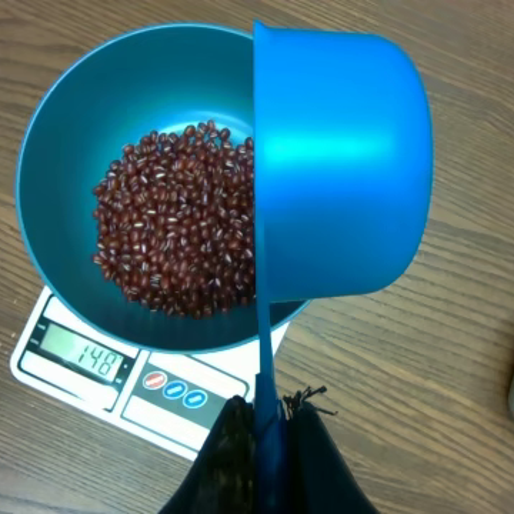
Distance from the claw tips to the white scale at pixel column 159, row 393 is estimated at 23cm.
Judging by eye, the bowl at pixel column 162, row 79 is 27cm from the camera.
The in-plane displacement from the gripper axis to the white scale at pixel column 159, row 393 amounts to 8cm to the left and 13cm down.
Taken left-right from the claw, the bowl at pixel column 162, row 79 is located 7cm to the left.
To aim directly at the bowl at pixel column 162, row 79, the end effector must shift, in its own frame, up.
